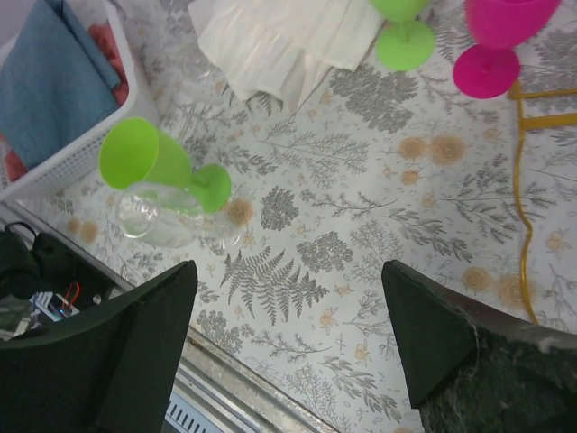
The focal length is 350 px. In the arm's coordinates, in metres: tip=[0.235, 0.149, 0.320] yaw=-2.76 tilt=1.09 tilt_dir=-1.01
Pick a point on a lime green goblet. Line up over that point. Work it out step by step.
Lime green goblet: pixel (406, 44)
Spot straight below the gripper: (377, 279)
Error right in the image ≈ 0.054 m
Error up in the image ≈ 0.310 m
Image right, in the arm's axes = (cos(yaw), sin(yaw)) = (cos(-2.76), sin(-2.76)) = (-0.928, -0.372)
Image up, in the arm's axes = (-sin(yaw), cos(yaw)) = (0.372, -0.928)
Move = error right × image right + error up × image up = 0.054 × (-0.928, -0.372) + 0.310 × (0.372, -0.928) = (0.065, -0.308) m
New position = tip + move = (0.235, 0.149) + (0.065, -0.308) = (0.300, -0.159) m
Distance to move = √(0.065² + (-0.308)²) = 0.315 m
Already lined up (within 0.02 m)? 0.315 ≥ 0.02, so no
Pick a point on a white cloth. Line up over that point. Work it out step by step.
White cloth: pixel (273, 49)
Spot straight below the gripper: (377, 279)
Error right in the image ≈ -0.118 m
Error up in the image ≈ 0.311 m
Image right, in the arm's axes = (cos(yaw), sin(yaw)) = (cos(-2.76), sin(-2.76)) = (-0.928, -0.372)
Image up, in the arm's axes = (-sin(yaw), cos(yaw)) = (0.372, -0.928)
Move = error right × image right + error up × image up = -0.118 × (-0.928, -0.372) + 0.311 × (0.372, -0.928) = (0.225, -0.245) m
New position = tip + move = (0.235, 0.149) + (0.225, -0.245) = (0.460, -0.096) m
Distance to move = √(0.225² + (-0.245)²) = 0.333 m
Already lined up (within 0.02 m)? 0.333 ≥ 0.02, so no
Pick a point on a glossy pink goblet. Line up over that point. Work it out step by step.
Glossy pink goblet: pixel (485, 71)
Spot straight below the gripper: (377, 279)
Error right in the image ≈ 0.145 m
Error up in the image ≈ 0.252 m
Image right, in the arm's axes = (cos(yaw), sin(yaw)) = (cos(-2.76), sin(-2.76)) = (-0.928, -0.372)
Image up, in the arm's axes = (-sin(yaw), cos(yaw)) = (0.372, -0.928)
Move = error right × image right + error up × image up = 0.145 × (-0.928, -0.372) + 0.252 × (0.372, -0.928) = (-0.041, -0.288) m
New position = tip + move = (0.235, 0.149) + (-0.041, -0.288) = (0.194, -0.139) m
Distance to move = √((-0.041)² + (-0.288)²) = 0.291 m
Already lined up (within 0.02 m)? 0.291 ≥ 0.02, so no
